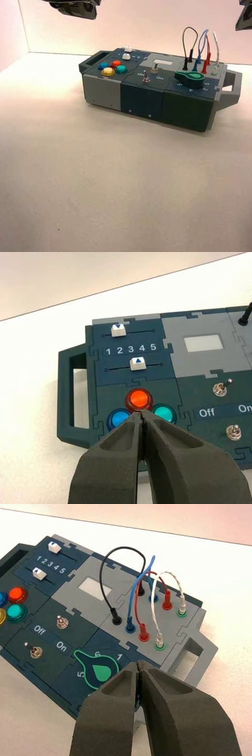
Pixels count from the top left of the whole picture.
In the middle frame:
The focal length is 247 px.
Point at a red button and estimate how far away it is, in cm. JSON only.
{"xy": [139, 400], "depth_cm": 28.3}
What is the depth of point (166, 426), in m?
0.114
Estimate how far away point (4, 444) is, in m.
0.353
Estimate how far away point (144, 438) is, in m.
0.124
